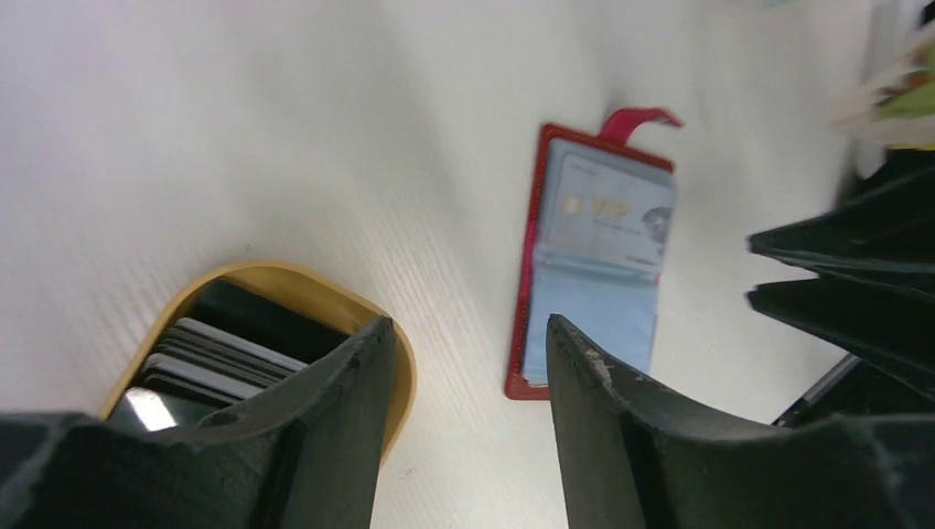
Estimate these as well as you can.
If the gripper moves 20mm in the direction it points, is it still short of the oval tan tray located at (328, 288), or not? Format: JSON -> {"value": true}
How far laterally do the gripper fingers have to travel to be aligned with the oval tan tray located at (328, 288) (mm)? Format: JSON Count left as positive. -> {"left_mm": 66}
